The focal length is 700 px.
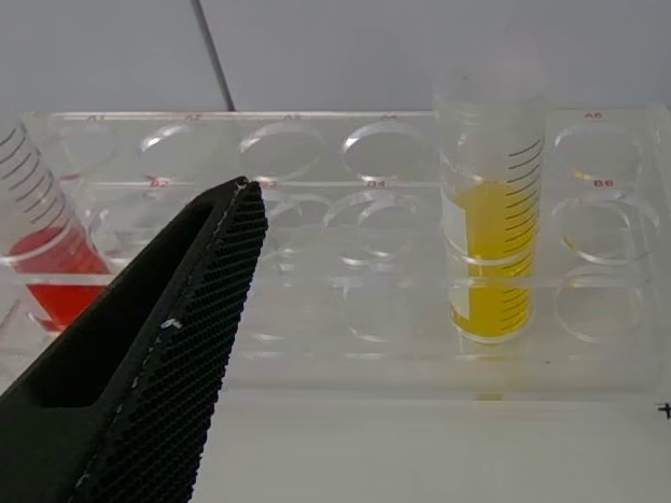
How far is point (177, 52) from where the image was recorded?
374 millimetres

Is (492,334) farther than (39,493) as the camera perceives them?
Yes

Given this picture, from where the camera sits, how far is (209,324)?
0.347 ft

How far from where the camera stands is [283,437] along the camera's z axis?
0.829ft

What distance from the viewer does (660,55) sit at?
1.053 feet

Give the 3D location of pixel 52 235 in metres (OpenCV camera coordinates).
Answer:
(-0.086, -0.005, 0.239)

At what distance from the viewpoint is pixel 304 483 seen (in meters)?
0.240

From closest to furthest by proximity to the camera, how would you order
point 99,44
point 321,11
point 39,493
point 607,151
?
point 39,493, point 607,151, point 321,11, point 99,44

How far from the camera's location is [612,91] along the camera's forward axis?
0.341m

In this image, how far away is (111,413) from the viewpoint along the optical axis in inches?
3.25

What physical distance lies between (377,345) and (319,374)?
2.4cm

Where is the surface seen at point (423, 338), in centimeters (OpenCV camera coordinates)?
(3.3, 3.2, 26.0)

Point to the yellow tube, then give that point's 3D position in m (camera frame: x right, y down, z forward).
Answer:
[491, 252], at (0.045, 0.000, 0.199)

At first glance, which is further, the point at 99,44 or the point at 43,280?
the point at 99,44

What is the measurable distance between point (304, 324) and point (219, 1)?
16.9cm

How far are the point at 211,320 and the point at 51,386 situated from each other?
24mm

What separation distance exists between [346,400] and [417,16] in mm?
185

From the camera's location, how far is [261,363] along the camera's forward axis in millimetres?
275
